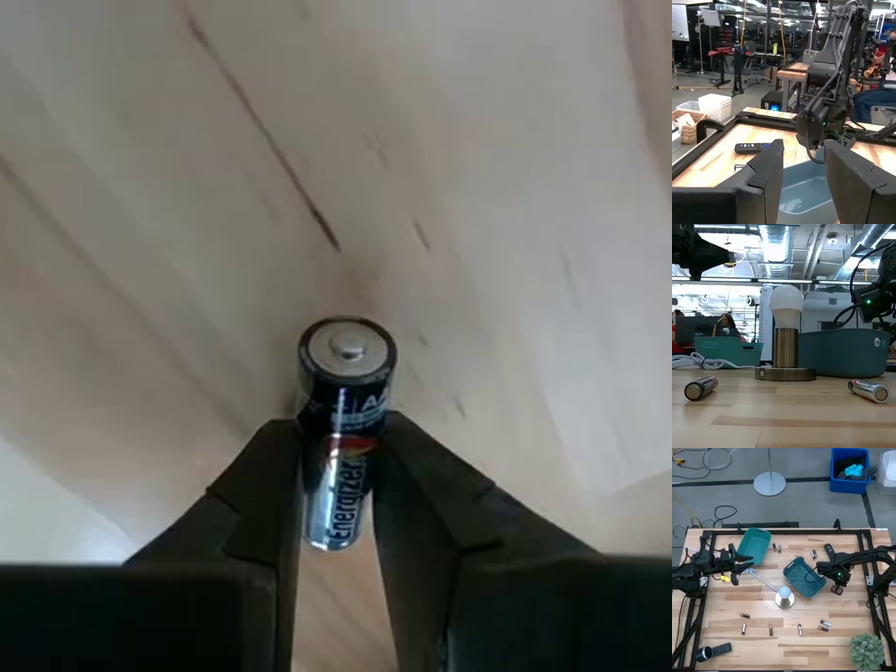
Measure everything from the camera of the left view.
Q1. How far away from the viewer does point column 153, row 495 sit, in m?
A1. 0.11 m.

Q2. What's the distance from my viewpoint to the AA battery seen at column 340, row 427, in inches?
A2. 4 in.

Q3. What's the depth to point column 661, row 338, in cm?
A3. 11 cm.

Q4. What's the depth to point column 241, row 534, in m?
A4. 0.06 m.

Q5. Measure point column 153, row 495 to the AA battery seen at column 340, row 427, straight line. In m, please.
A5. 0.05 m.

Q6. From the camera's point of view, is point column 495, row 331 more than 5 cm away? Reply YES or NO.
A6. YES.

